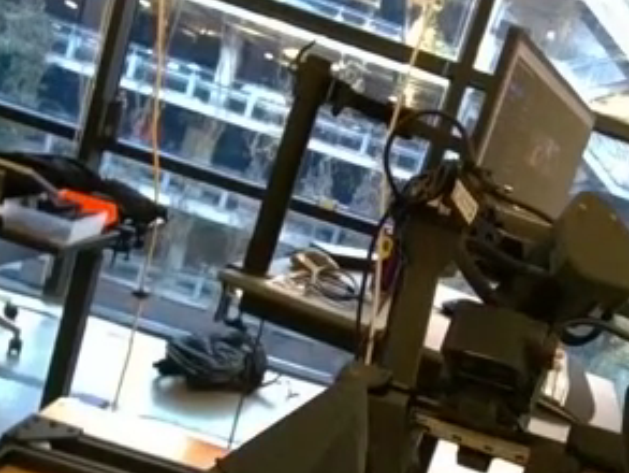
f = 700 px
Estimate the camera's range to pixel (149, 54). Approx. 3.60 m
How far is pixel (172, 413) located from pixel (37, 11)? Approx. 2.09 m
I'm checking: pixel (516, 61) further than 1.8 m from the camera? No
Estimate depth: pixel (172, 413). Approx. 2.74 m
What's the distance from my viewpoint to pixel (185, 162)? Approx. 3.62 m
Is it the case that pixel (127, 125) lies farther from the camera than pixel (357, 345)? Yes
